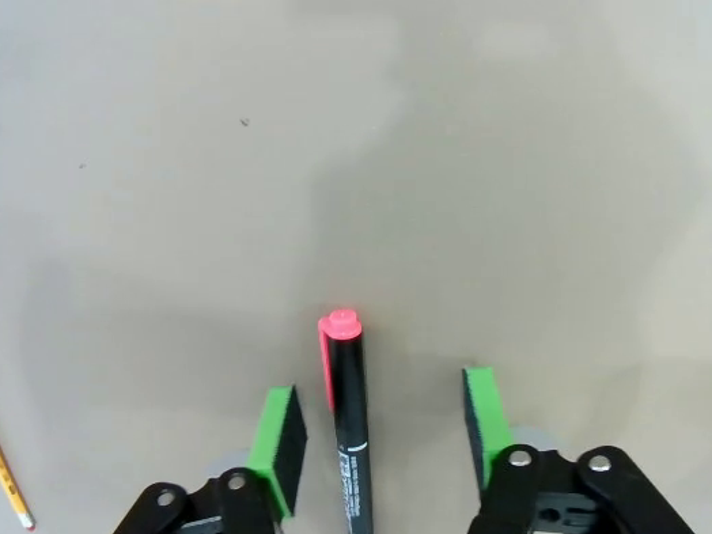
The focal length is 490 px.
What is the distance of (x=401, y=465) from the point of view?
0.170 metres

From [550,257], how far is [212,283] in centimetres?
10.2

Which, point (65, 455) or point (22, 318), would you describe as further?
point (65, 455)

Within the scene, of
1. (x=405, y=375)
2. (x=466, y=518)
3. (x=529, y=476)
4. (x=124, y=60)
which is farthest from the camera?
(x=466, y=518)

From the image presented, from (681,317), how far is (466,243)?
0.260ft

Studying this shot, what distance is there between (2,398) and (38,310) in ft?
0.225

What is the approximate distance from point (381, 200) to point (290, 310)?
0.146ft

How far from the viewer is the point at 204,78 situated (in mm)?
126

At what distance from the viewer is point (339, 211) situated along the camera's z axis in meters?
0.137

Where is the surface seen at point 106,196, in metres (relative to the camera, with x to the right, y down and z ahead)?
(-0.079, -0.022, 0.142)

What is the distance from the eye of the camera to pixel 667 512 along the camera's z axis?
0.074 metres

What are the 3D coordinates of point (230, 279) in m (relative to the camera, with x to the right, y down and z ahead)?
(-0.039, 0.004, 0.148)

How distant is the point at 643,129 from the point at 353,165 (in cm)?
8.2

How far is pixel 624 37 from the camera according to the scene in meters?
0.109

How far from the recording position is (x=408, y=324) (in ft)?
0.484

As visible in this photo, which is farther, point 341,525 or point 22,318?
point 341,525

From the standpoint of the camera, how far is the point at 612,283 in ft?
0.446

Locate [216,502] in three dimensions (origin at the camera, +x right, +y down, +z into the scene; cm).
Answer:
(-3.2, 5.3, 10.0)

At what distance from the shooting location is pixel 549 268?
0.447ft

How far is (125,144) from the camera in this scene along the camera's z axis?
0.443 ft

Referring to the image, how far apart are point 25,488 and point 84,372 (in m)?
0.121

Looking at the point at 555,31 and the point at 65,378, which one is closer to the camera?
the point at 555,31

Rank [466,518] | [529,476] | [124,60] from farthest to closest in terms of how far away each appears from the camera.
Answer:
[466,518] > [124,60] > [529,476]
